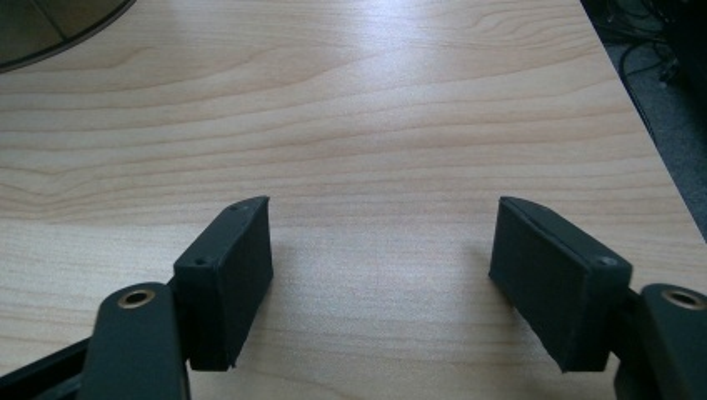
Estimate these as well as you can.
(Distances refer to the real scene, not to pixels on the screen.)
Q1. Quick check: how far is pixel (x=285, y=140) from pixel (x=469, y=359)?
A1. 0.095 metres

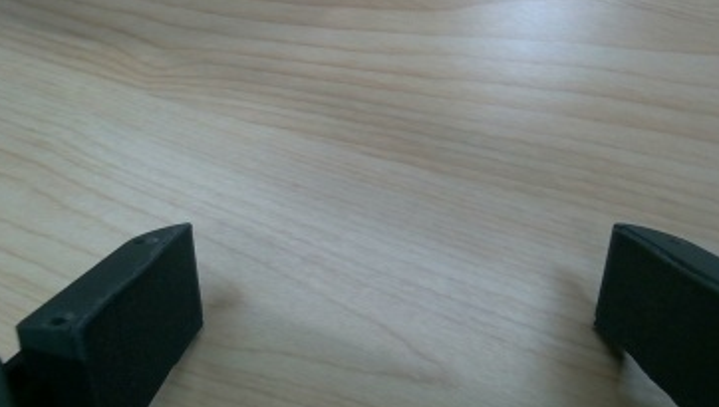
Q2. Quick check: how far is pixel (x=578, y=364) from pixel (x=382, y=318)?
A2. 0.046 metres

